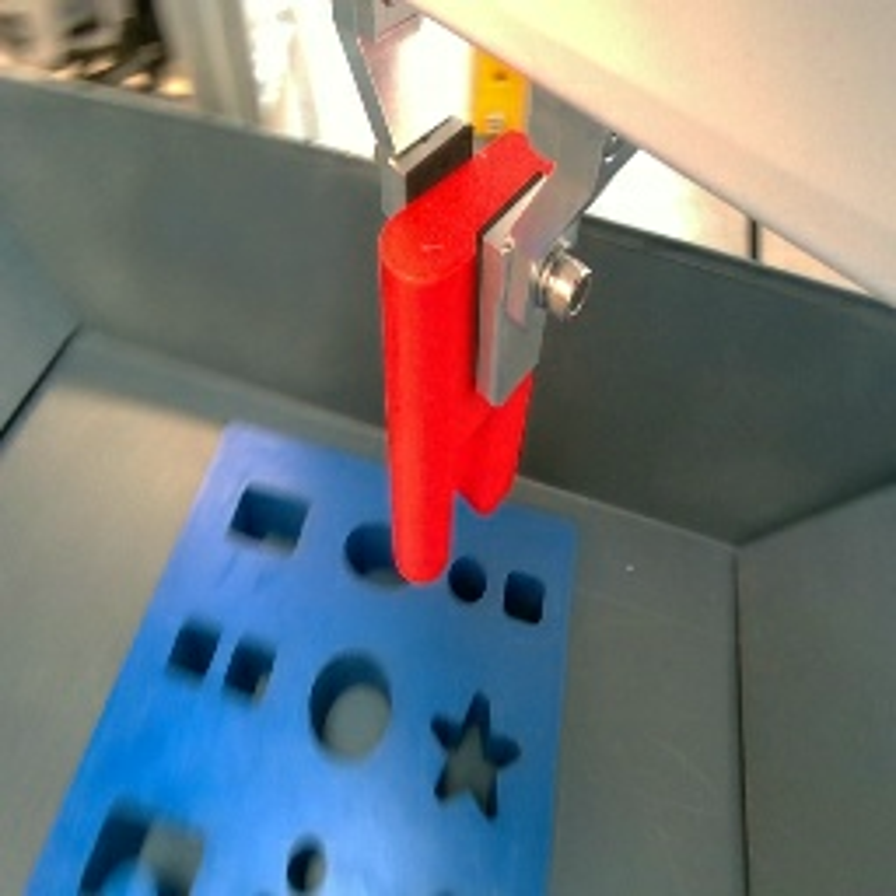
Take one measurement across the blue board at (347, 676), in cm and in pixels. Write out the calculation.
Physical size ≈ 22.9 cm
Opposite edges: (127, 660), (560, 693)
Apparent size = sqrt((560 - 127)^2 + (693 - 660)^2) = 434 px
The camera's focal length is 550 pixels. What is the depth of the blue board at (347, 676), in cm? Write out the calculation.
Distance = focal length * physical size / apparent size = 550 * 22.9 / 434 = 29.0 cm
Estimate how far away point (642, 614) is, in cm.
36.2
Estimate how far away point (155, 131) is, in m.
0.32
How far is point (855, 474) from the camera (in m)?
0.33
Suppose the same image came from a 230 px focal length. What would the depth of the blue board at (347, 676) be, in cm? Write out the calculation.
Distance = focal length * physical size / apparent size = 230 * 22.9 / 434 = 12.1 cm
